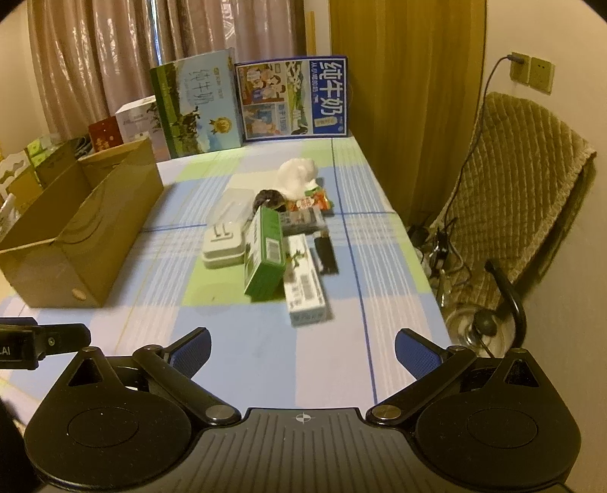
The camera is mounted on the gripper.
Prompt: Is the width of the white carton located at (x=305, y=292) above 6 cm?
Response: no

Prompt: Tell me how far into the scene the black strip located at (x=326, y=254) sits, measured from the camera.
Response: roughly 38.1 cm

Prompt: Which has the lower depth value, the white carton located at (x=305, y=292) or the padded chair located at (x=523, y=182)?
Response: the white carton

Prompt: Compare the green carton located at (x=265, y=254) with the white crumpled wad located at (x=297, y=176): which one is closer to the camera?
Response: the green carton

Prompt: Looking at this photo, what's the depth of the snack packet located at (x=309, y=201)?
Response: roughly 45.1 cm

